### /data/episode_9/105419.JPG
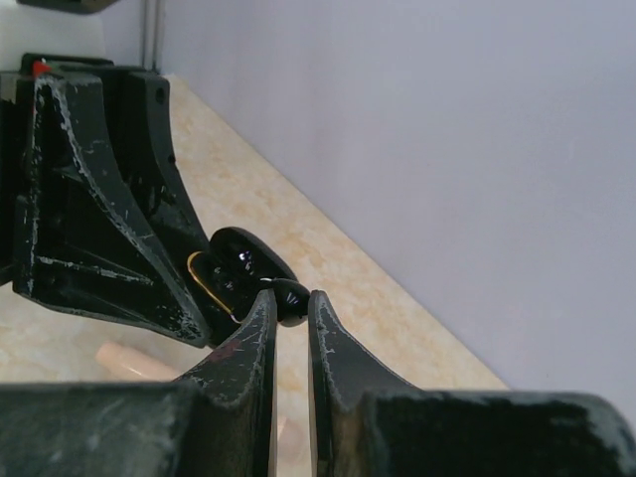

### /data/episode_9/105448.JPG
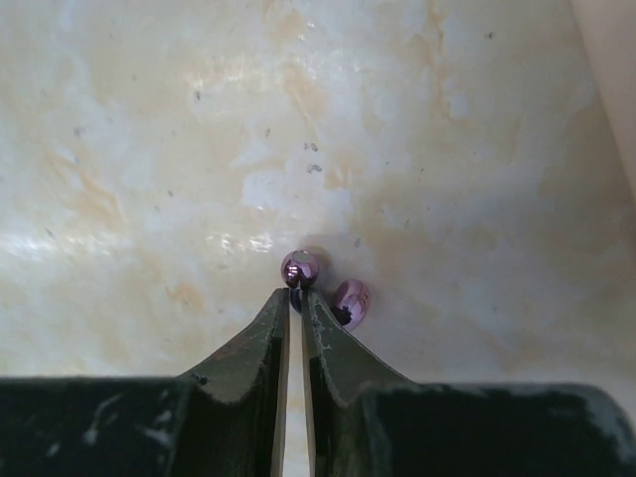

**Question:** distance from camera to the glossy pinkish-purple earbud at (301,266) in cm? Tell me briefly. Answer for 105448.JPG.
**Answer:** Maybe 14.5 cm.

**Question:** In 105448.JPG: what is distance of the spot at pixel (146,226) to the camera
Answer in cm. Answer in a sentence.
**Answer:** I'd say 16.0 cm.

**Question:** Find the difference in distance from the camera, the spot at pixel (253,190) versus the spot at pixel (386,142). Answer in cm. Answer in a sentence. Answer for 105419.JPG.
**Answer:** The spot at pixel (253,190) is farther by 10.6 cm.

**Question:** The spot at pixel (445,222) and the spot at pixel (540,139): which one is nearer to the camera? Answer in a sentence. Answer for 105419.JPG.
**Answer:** It's the spot at pixel (540,139).

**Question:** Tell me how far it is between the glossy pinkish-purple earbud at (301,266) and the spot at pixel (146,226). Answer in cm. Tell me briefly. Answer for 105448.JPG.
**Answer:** Around 6.3 cm.

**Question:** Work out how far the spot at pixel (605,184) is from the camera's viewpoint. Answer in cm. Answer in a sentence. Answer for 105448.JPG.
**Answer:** It's about 12.2 cm away.

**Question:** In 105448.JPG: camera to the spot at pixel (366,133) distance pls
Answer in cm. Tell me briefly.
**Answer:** Around 13.2 cm.

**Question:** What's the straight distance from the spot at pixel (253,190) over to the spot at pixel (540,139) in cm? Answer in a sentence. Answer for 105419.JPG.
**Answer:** My estimate is 41.1 cm.

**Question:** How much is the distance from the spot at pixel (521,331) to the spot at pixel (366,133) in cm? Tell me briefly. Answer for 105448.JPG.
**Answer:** About 8.2 cm.

